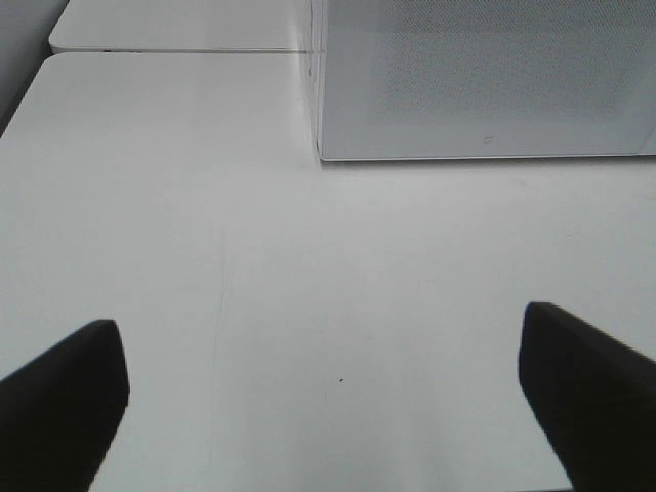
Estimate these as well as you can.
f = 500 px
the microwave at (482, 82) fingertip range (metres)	0.41
